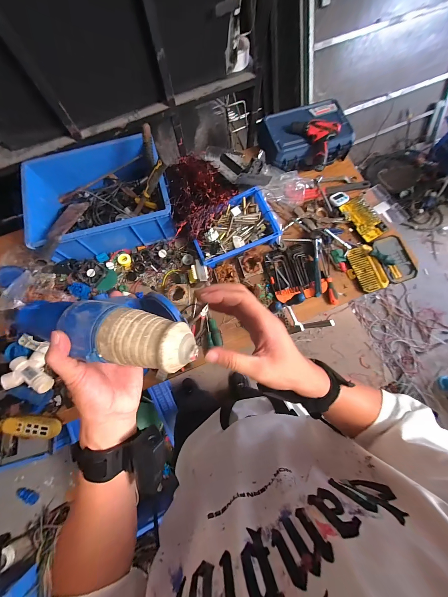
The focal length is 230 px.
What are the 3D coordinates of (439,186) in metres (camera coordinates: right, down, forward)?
(1.734, -0.898, 1.813)

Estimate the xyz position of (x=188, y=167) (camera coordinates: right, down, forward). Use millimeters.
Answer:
(-120, -448, 771)

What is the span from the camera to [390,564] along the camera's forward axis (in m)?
0.169

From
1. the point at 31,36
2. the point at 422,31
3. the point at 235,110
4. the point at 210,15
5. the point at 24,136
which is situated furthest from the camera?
the point at 422,31

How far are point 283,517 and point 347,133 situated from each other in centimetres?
123.1

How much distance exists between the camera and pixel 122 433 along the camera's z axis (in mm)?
259

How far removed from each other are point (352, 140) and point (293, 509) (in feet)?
3.969

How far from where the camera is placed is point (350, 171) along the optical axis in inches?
39.47

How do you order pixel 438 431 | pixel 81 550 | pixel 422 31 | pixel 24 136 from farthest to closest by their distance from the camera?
pixel 422 31 > pixel 24 136 > pixel 438 431 > pixel 81 550

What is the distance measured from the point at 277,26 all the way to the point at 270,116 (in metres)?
1.053

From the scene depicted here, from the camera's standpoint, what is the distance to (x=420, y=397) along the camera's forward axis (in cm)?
152.2

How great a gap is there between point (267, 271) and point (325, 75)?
5.034 ft

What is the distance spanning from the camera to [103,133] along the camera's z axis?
34.06 inches

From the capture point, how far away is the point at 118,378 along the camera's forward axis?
0.898ft

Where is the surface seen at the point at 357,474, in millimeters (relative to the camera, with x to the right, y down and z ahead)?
(167, 220, 282)

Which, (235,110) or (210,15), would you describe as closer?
(210,15)

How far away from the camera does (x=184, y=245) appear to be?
3.031 ft

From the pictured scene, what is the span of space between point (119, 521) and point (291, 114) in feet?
4.339

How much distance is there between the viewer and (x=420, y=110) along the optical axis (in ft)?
6.026

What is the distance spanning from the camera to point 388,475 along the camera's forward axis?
247 mm

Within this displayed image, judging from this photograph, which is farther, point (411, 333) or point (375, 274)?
point (411, 333)

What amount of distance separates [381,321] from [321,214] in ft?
3.876

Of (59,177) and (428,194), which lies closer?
(59,177)
